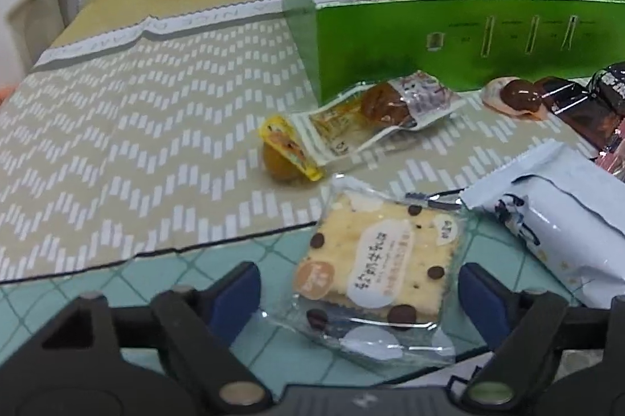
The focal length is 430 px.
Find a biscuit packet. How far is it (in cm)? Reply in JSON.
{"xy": [372, 280], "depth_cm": 15.2}
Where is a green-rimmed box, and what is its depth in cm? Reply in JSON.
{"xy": [515, 10], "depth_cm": 25.3}
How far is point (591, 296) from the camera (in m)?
0.151
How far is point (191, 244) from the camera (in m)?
0.182
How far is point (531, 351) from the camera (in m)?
0.069
